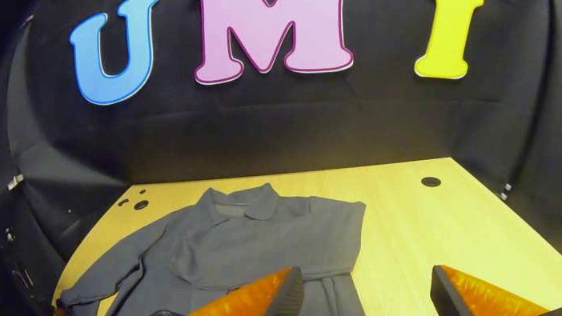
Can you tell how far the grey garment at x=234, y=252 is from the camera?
47.1 centimetres

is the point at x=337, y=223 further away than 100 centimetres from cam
no

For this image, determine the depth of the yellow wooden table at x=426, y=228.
45.1 centimetres

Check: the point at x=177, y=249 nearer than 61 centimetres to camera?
yes

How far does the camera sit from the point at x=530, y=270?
24.9 centimetres

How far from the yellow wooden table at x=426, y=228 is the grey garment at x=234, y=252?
39.7 centimetres

